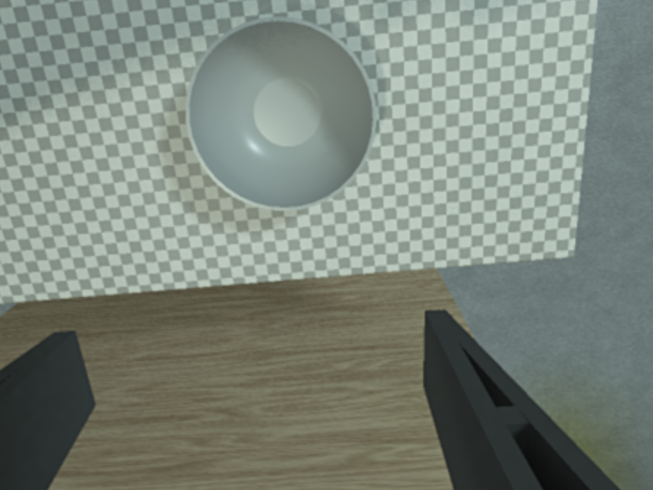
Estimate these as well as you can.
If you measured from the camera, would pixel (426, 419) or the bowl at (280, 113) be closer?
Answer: bowl at (280, 113)
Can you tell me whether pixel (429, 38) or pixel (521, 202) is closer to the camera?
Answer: pixel (429, 38)
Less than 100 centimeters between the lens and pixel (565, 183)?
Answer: Yes
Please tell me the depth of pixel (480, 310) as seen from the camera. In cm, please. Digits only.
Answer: 130.9
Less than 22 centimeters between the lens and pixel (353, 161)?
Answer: No
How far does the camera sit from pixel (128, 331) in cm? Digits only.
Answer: 106.7
